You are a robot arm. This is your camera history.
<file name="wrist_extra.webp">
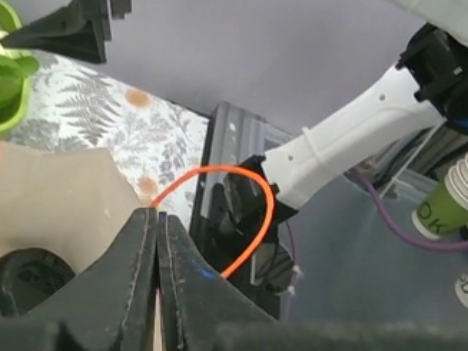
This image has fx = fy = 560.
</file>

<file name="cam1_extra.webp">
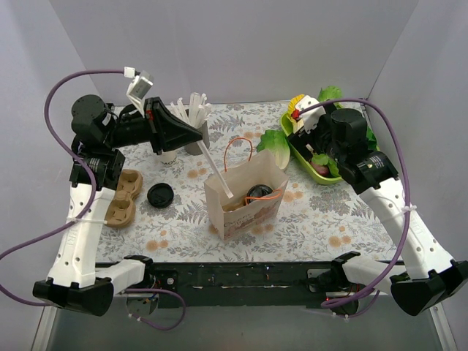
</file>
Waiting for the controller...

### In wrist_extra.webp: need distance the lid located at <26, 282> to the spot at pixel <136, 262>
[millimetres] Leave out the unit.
386

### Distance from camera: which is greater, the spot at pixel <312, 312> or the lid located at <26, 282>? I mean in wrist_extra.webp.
spot at pixel <312, 312>

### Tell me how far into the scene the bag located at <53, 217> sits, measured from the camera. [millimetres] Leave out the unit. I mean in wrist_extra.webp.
456

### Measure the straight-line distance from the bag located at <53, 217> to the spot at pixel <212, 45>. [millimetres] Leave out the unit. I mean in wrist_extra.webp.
520

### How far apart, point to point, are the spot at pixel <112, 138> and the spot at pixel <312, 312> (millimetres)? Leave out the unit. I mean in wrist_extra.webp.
369

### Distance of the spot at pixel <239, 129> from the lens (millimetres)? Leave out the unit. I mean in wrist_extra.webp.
954

